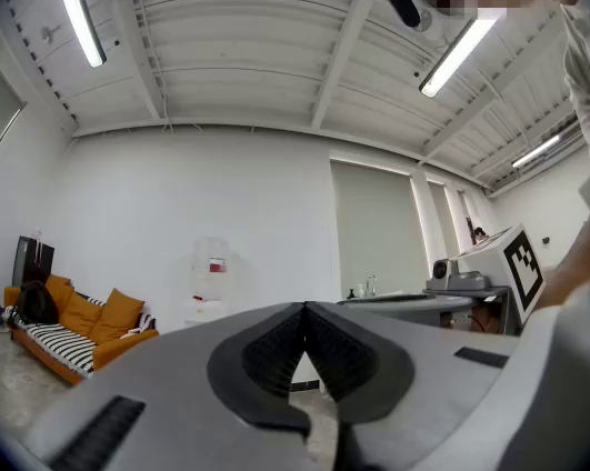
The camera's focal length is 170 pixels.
Depth estimate for pixel x=425, y=247, please. Report lengths in feet. A rough figure will do. Digits only.
7
i need the depth for pixel x=172, y=243
Report lengths in feet. A rough figure will do. Digits only.
5
dist pixel x=259, y=186 to pixel x=425, y=247 (feet)? A rough figure will do. Digits only.
8
Compute the depth of pixel x=202, y=238 in camera coordinates. Report lengths in feet. A rough figure will do. Digits only.
4
Pixel x=402, y=231 is how far from pixel x=202, y=238 (feet)? A rough figure will do. Digits only.
7
What is the distance between the camera and pixel x=402, y=231 (feet)? A rough figure will do. Digits only.
7
